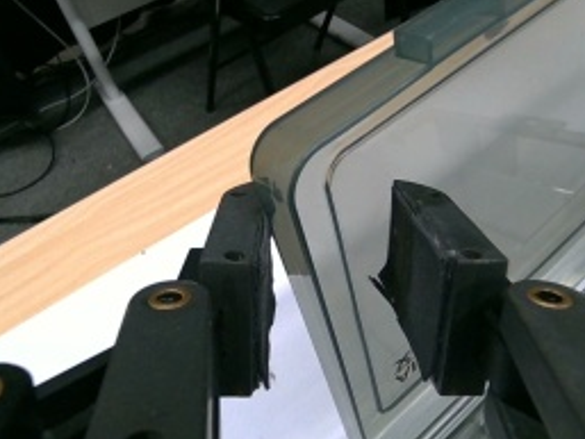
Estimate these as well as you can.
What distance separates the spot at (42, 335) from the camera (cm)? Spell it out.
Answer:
Twenty-seven centimetres
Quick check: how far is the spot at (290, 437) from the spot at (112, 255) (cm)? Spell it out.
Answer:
Eighteen centimetres
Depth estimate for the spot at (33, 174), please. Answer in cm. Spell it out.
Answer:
One hundred forty-three centimetres
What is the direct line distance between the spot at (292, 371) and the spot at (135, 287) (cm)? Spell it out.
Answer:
Eleven centimetres
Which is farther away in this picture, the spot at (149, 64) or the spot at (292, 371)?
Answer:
The spot at (149, 64)
